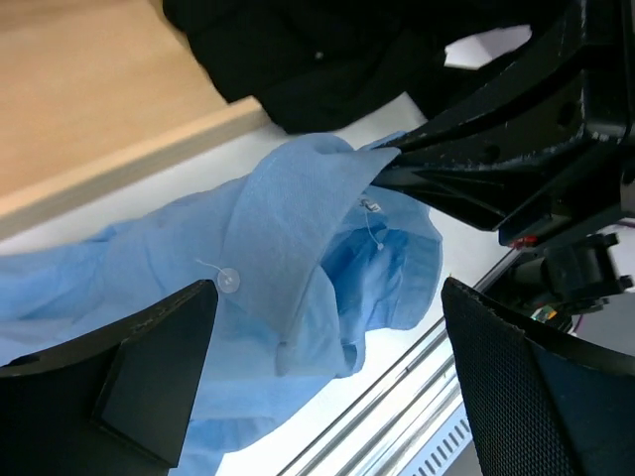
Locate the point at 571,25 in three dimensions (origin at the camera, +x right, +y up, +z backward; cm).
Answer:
(8.3, 7.1, -12.8)

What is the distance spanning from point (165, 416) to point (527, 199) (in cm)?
15.7

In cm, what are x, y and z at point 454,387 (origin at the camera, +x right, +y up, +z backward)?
(16.5, -18.5, -48.0)

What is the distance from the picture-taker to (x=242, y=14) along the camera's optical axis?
0.518m

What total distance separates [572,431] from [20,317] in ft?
1.379

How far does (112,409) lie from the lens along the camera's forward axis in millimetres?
80

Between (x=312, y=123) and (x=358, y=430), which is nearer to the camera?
(x=358, y=430)

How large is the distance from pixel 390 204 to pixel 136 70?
0.398 metres

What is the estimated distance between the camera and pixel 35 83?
1.390ft

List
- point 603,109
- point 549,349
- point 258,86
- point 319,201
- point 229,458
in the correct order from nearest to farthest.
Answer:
point 549,349 → point 603,109 → point 319,201 → point 229,458 → point 258,86

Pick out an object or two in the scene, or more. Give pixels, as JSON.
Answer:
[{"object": "small white button", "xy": [228, 281]}]

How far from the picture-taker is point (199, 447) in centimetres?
32.7

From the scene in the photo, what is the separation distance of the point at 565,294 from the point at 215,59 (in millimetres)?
504

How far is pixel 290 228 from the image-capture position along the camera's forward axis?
0.162m

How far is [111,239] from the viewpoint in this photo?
0.351 meters

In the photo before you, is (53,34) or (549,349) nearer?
(549,349)

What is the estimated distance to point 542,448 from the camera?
7.9cm

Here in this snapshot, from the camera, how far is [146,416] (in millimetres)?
95
